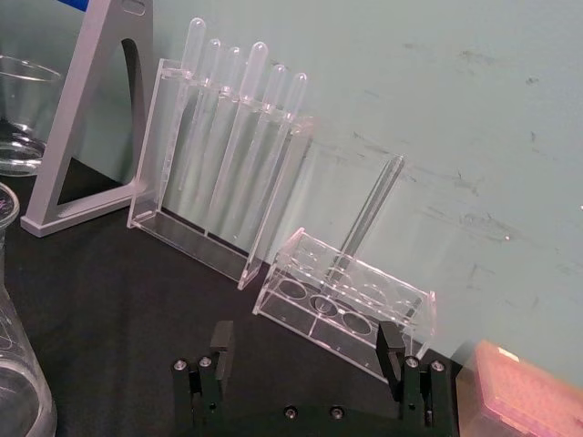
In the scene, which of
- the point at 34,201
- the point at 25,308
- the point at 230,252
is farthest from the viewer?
the point at 230,252

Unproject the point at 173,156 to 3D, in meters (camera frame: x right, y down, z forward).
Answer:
(-0.137, -0.074, 0.423)

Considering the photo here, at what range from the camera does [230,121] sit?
391 mm

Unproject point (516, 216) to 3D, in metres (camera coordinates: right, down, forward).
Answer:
(0.210, -0.002, 0.330)

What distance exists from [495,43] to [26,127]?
0.483m

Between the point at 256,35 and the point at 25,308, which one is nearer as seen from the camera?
the point at 25,308

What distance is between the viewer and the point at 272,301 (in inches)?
14.25

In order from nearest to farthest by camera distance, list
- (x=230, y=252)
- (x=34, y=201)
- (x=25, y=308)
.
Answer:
(x=25, y=308) < (x=34, y=201) < (x=230, y=252)

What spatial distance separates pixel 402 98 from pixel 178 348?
0.968 feet

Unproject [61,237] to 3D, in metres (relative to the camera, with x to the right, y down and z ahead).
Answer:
(-0.222, 0.018, 0.347)

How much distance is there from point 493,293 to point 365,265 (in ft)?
0.422

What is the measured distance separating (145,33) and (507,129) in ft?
1.140

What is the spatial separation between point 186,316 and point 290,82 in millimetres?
231

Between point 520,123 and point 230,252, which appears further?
point 230,252

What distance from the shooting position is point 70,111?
316mm

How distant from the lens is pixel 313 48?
0.350m

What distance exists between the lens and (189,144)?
1.368 ft

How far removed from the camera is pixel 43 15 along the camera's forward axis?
0.459 meters

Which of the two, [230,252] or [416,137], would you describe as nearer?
[416,137]

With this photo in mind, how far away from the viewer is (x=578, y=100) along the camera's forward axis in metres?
0.289

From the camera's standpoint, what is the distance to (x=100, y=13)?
299 millimetres

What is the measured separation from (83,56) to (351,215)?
0.291 m

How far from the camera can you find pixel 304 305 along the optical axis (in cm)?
36.9
